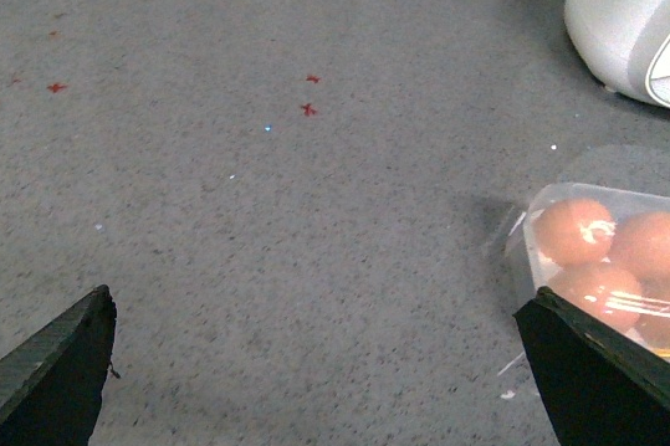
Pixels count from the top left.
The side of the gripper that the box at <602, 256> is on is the right.
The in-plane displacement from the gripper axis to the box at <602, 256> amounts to 18 centimeters to the right and 10 centimeters down.
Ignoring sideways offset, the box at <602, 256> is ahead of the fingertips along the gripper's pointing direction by 15 centimeters.
